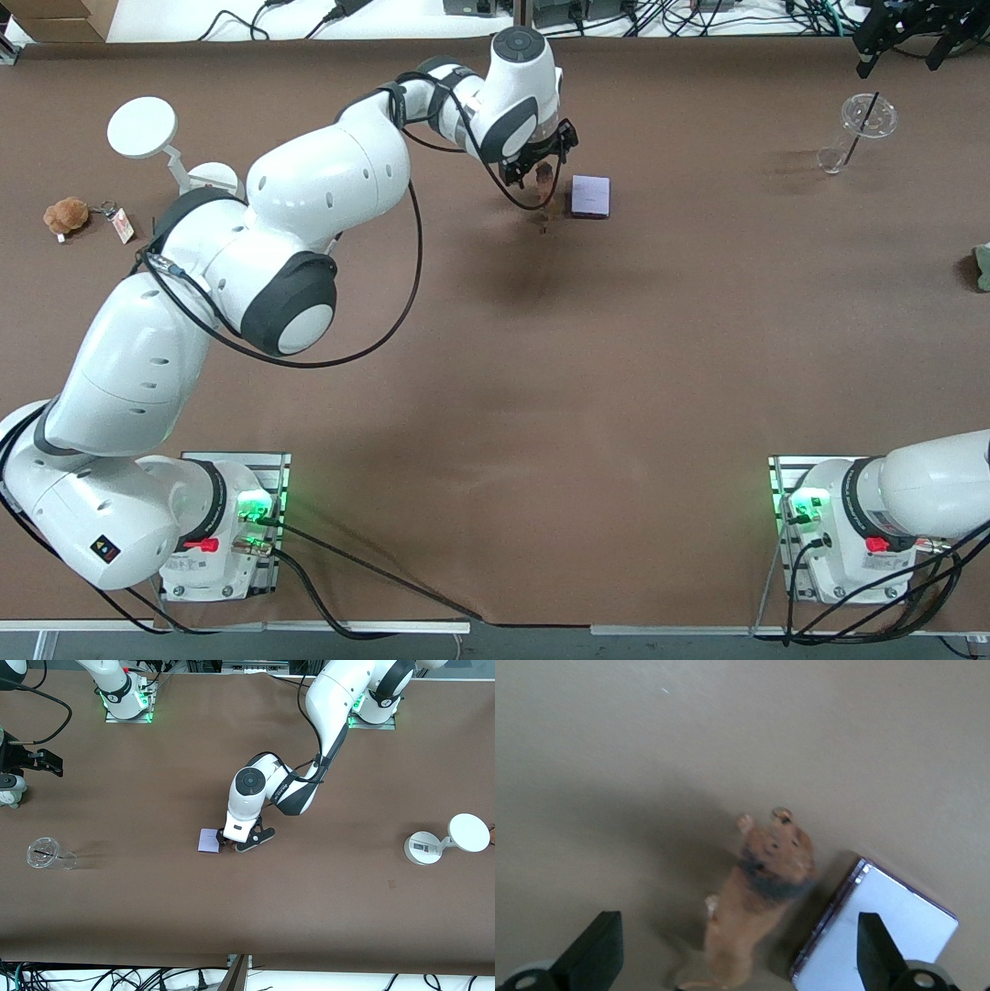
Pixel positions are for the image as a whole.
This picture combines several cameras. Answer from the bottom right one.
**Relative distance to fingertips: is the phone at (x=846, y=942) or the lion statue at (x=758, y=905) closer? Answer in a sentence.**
Of the two candidates, the phone at (x=846, y=942) and the lion statue at (x=758, y=905), the one nearest the TCP is the lion statue.

